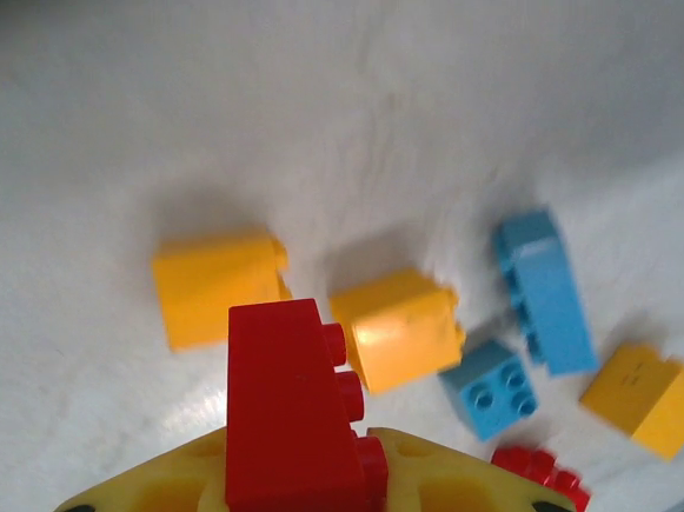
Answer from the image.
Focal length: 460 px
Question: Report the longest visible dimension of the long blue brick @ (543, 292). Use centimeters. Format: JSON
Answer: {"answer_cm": 7}

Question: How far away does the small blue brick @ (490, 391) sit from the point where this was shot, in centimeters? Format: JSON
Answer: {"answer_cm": 19}

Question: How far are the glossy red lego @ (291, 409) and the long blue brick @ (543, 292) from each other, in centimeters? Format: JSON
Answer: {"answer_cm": 14}

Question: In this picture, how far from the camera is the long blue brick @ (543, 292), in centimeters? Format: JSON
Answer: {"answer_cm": 18}

